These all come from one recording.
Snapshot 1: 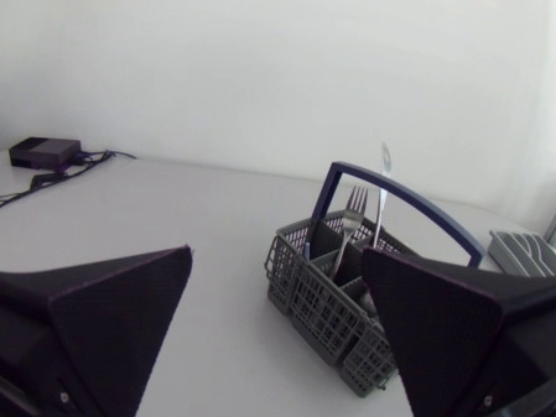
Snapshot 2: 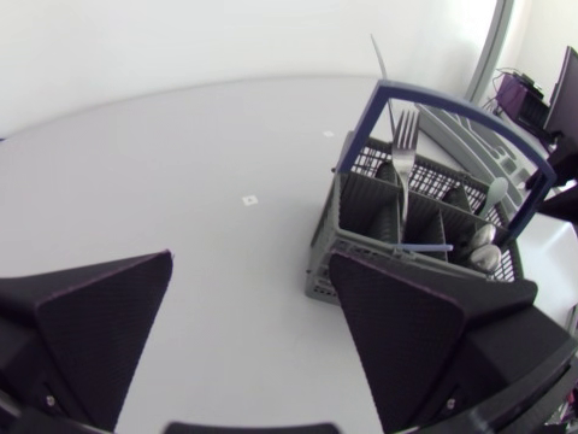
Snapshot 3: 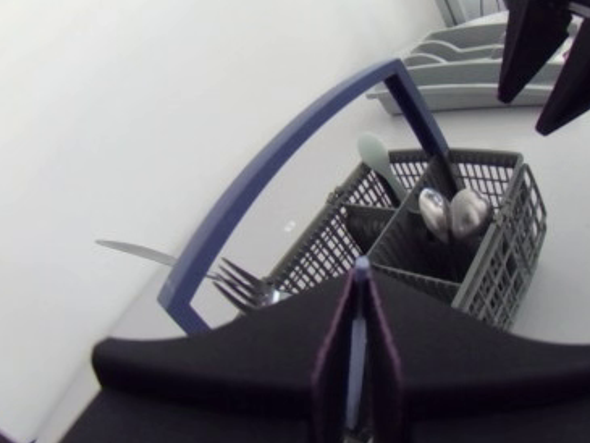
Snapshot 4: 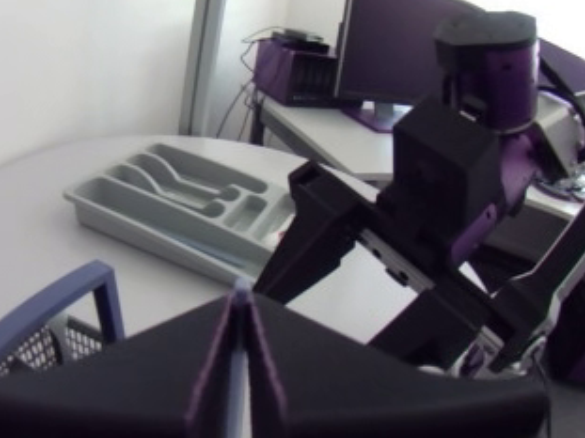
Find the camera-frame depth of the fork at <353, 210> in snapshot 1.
14.3 inches

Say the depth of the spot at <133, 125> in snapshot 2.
16.8 inches

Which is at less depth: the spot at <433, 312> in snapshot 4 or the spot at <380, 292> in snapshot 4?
the spot at <433, 312> in snapshot 4

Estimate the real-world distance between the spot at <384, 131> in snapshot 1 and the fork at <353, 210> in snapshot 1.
18.4 inches

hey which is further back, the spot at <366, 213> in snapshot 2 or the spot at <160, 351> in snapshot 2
the spot at <366, 213> in snapshot 2

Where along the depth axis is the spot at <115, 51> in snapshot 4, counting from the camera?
38.5 inches

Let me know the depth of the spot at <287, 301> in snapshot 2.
11.0 inches

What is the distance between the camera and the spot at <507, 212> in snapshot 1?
35.1 inches

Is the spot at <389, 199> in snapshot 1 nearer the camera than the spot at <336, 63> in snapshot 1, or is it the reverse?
the spot at <336, 63> in snapshot 1

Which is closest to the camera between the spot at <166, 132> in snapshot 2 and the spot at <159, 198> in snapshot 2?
the spot at <159, 198> in snapshot 2

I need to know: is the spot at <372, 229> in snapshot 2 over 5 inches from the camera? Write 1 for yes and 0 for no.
1

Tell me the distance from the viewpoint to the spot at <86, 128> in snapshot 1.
26.9 inches

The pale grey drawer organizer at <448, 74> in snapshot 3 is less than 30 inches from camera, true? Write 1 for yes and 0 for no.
1

